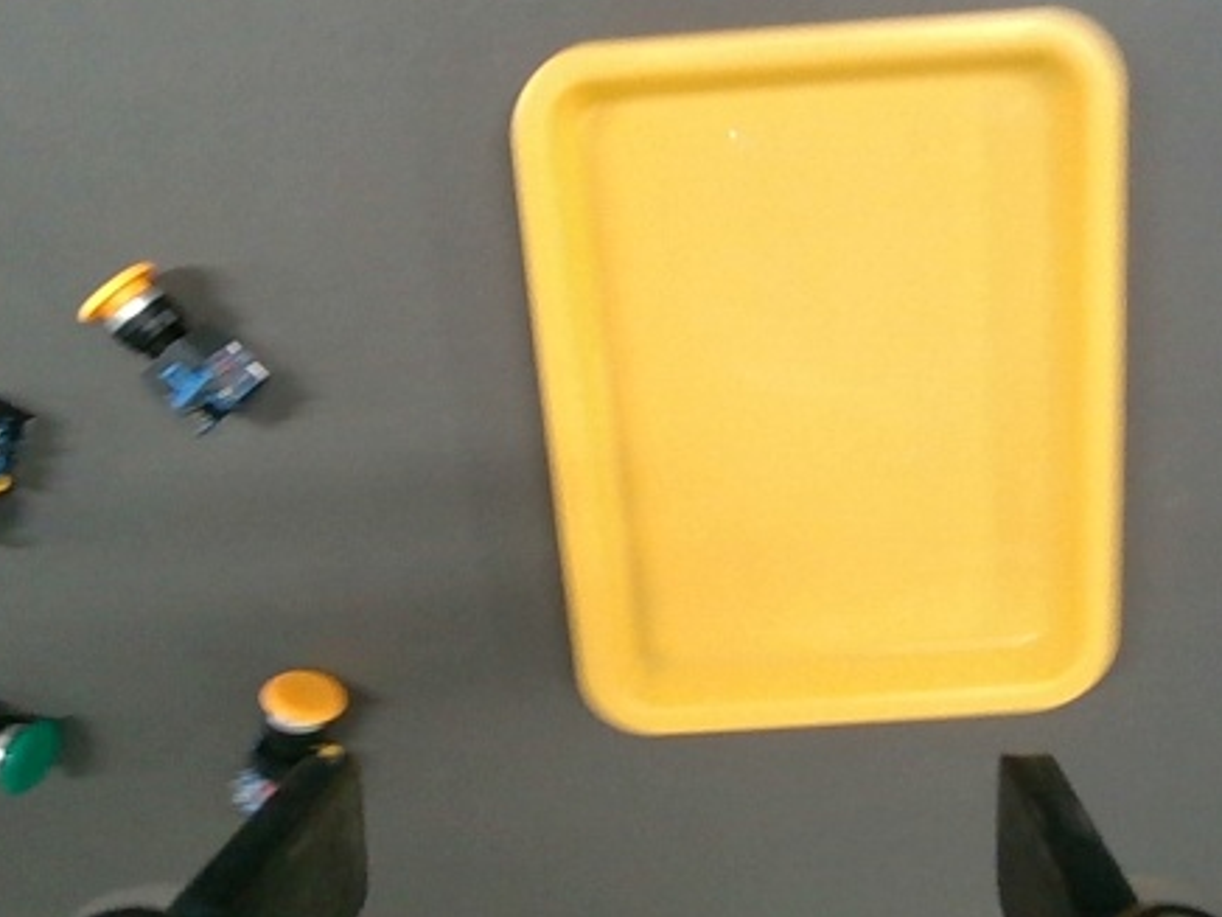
In this image, is the yellow tray narrower than 50 centimetres? (yes/no)
Yes.
If I'm looking through this camera, how far away is the yellow tray?
53.0 centimetres.
the depth at the yellow button?
56.2 centimetres.
